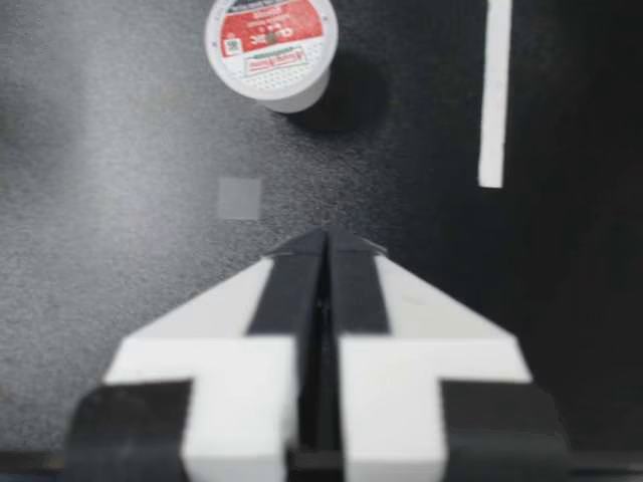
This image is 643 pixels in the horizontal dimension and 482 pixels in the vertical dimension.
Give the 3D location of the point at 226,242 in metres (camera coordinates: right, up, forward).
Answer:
(-0.040, 0.003, 0.280)

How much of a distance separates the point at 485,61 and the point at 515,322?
0.11 metres

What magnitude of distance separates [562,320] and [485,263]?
38mm

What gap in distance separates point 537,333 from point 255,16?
170 mm

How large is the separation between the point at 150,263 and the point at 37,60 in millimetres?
109

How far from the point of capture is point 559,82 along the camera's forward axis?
270 mm

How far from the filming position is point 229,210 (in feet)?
0.92

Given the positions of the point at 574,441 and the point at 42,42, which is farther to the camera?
the point at 42,42

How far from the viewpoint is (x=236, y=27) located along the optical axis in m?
0.25

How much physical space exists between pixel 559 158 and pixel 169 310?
0.586 feet

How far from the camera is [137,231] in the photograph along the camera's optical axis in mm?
284

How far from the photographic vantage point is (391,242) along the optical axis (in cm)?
27.3

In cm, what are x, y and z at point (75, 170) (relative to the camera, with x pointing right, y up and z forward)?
(-10.9, 3.6, 28.8)

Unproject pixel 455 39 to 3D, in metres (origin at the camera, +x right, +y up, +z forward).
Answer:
(0.059, 0.091, 0.276)

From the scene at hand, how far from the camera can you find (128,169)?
28.6 centimetres

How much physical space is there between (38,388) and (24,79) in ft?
0.46

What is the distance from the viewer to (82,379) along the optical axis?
282mm

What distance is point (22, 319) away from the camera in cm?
28.6

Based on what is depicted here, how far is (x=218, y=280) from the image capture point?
11.00 inches
